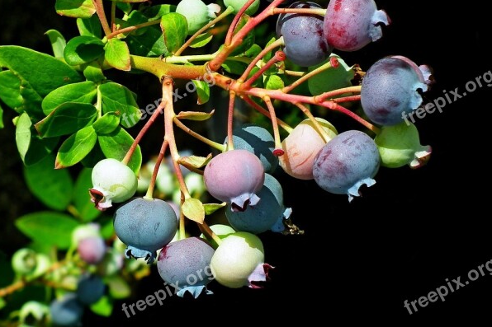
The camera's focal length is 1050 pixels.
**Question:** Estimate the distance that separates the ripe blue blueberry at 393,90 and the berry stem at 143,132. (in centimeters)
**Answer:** 5.0

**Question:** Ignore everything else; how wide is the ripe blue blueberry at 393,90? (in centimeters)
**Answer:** 1.3

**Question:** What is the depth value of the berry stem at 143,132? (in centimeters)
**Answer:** 20.9

